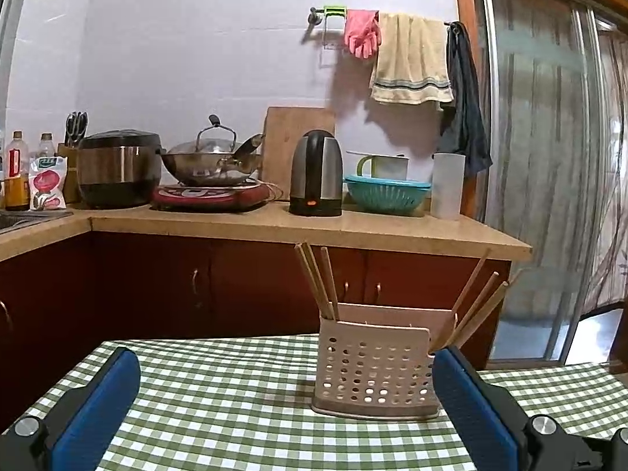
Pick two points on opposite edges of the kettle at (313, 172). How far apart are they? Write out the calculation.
Real size ≈ 13.7 cm
Endpoints: (291, 171), (342, 174)
Size in pixels = √((342 − 291)² + (174 − 171)²) = 51 px
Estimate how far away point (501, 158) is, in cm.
141.7
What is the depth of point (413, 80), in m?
1.08
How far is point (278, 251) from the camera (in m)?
0.80
